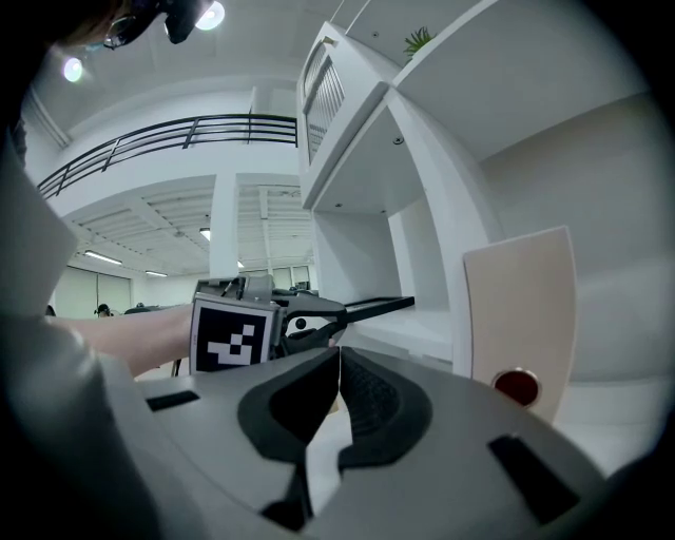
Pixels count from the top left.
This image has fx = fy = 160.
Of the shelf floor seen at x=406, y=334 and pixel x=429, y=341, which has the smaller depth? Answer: pixel x=429, y=341
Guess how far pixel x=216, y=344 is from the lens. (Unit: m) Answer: 0.083 m
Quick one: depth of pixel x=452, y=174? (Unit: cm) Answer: 11.0 cm
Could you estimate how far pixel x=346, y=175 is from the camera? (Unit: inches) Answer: 9.5 in
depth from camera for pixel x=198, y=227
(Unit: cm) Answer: 250.9 cm
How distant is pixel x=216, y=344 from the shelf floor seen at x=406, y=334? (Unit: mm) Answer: 155 mm
